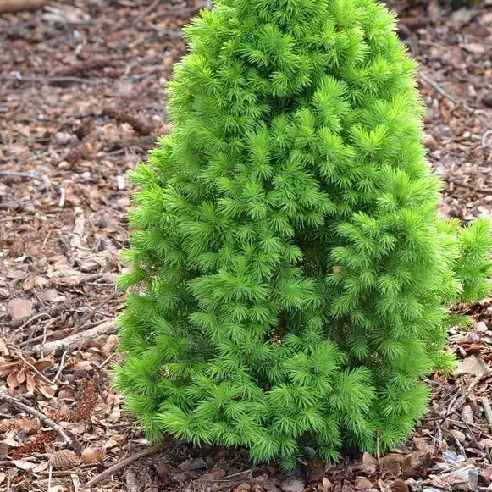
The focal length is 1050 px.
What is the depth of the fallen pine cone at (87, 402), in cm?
266.6
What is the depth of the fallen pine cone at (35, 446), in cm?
252.0
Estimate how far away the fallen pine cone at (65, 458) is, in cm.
247.9
